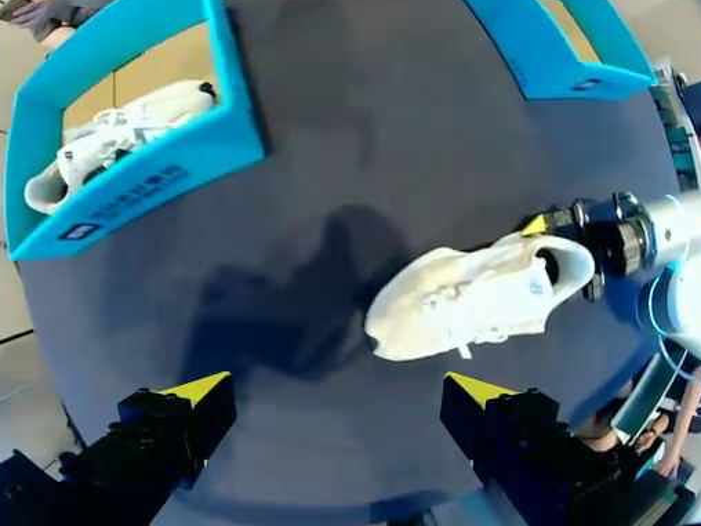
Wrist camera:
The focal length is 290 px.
From where this photo was taken, how far away is the point at 240,373? -> 347 mm
From where this photo was taken, how far away is the point at 359,432? -> 365 mm
From where this photo was taken, how far away is the point at 347,412? -> 361 mm
From where this photo was taken, how far away is the point at 169,272? -> 331 mm
From where this photo was taken, how far away is the point at 399,71? -> 336 mm
From where this photo was taken, how far away is the point at 264,116? -> 327 mm
